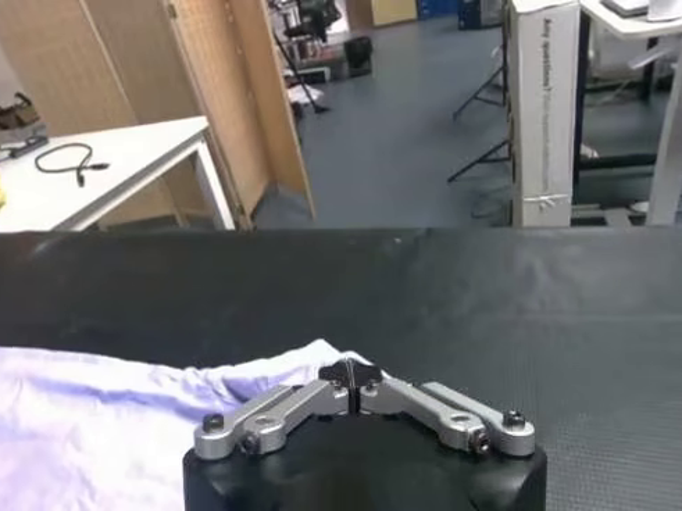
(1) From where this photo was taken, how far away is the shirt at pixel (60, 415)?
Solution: 0.35 meters
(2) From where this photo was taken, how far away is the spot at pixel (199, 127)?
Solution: 1.19 meters
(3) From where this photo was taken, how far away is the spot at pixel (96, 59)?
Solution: 2.03 meters
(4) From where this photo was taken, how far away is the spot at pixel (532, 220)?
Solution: 1.17 meters
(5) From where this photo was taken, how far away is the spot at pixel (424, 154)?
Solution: 2.72 meters
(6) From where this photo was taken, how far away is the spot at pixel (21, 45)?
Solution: 2.04 meters
